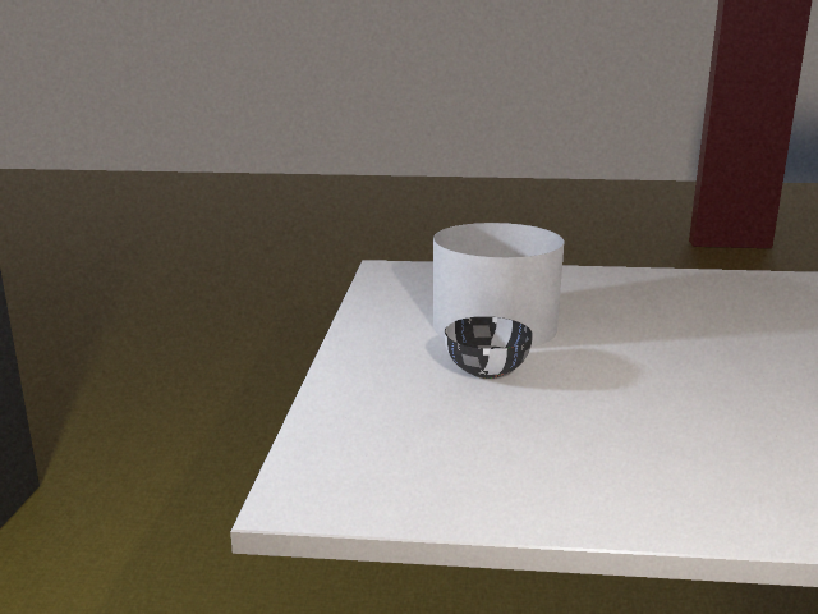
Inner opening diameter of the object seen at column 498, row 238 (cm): 20.4 centimetres
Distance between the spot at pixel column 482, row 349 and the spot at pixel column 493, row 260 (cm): 16.5 centimetres
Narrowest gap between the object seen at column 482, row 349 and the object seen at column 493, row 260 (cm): 1.8 centimetres
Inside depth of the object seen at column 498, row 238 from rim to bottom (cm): 14.6 centimetres
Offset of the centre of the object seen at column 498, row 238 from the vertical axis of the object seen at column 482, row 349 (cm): 18.3 centimetres
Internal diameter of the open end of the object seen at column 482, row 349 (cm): 12.1 centimetres
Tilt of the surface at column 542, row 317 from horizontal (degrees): 89°
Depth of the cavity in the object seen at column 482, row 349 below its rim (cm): 5.7 centimetres
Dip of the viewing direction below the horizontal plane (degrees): 20°
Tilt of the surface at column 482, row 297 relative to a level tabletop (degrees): 90°
